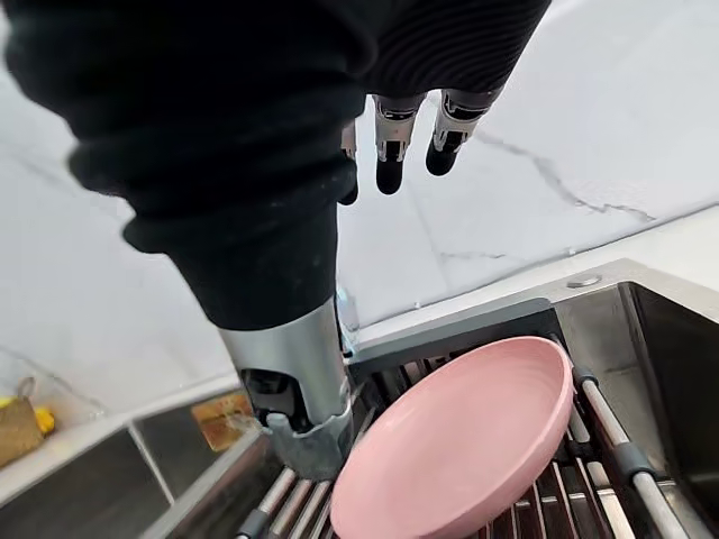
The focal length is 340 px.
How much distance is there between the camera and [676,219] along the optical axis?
0.395 metres

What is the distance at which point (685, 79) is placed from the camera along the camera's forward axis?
0.377 m

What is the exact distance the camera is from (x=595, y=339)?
272 mm

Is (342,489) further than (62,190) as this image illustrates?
No

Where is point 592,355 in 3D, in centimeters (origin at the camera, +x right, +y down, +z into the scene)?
(19.5, 6.0, 27.5)

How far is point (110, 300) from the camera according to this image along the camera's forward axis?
0.675m

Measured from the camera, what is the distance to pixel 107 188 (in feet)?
0.187

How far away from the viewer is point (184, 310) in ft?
2.068

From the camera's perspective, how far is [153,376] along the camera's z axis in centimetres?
67.6

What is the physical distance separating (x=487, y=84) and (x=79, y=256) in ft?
2.643

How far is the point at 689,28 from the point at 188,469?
0.892 metres

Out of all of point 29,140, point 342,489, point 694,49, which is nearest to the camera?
point 342,489

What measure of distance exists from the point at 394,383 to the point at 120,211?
0.569 m

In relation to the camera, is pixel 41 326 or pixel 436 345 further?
pixel 41 326

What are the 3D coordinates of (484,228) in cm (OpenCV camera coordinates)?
(18.2, -7.2, 46.2)

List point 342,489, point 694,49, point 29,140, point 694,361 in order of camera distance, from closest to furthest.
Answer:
point 694,361
point 342,489
point 694,49
point 29,140

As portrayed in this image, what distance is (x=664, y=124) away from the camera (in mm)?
389

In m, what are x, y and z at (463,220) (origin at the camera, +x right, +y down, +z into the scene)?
(0.155, -0.085, 0.469)

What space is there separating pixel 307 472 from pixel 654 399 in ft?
0.886

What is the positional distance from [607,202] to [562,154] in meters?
0.080

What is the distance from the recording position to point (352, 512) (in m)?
0.251

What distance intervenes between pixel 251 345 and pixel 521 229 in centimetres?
45.2

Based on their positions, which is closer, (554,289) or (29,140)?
(554,289)
